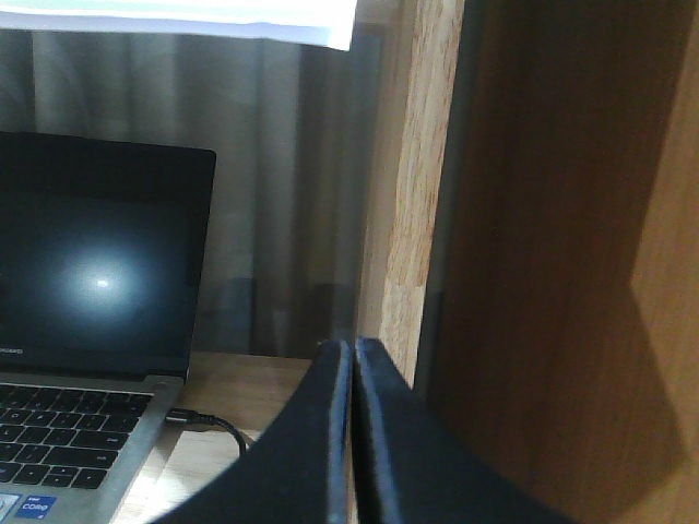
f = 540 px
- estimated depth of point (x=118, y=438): 39 cm
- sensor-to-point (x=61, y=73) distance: 57 cm
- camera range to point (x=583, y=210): 40 cm
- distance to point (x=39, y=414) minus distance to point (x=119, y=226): -9 cm
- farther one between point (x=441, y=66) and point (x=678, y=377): point (x=678, y=377)
